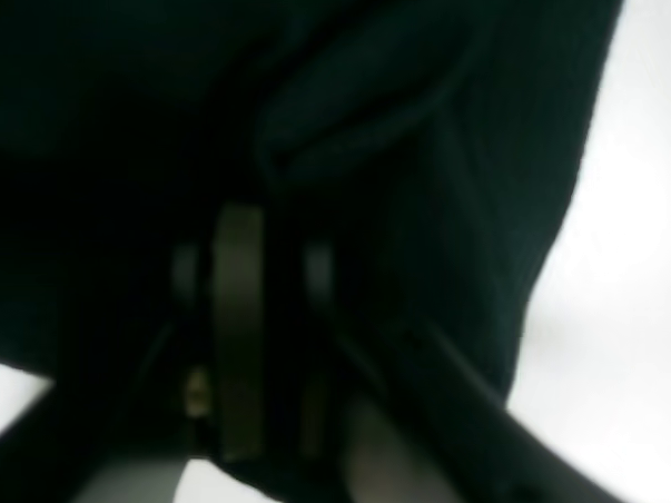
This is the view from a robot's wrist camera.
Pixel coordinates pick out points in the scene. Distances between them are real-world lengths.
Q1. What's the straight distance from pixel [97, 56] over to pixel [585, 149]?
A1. 4 inches

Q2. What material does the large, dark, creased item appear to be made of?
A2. Soft woven or knitted fabric

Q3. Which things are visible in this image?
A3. A dark, creased piece of fabric, a white surface beneath it, and a blurred, dark object in the foreground are visible.

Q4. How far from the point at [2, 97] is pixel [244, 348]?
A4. 3 inches

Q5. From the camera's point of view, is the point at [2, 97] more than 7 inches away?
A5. No

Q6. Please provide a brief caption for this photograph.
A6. Dark item on a white surface

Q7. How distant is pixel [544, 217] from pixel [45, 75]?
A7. 4 inches

